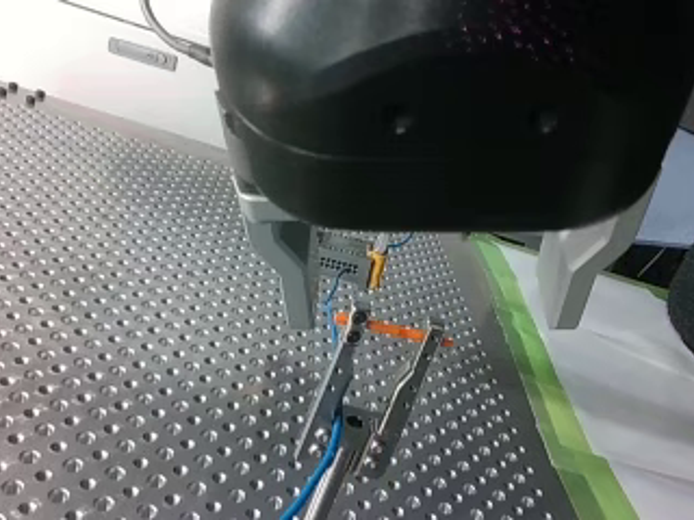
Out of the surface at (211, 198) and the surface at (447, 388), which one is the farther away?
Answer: the surface at (211, 198)
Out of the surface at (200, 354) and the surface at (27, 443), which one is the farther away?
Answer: the surface at (200, 354)
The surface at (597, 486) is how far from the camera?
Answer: 17.4 in
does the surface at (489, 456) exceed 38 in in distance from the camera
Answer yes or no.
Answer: no
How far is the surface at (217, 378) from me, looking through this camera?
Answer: 16.6 in
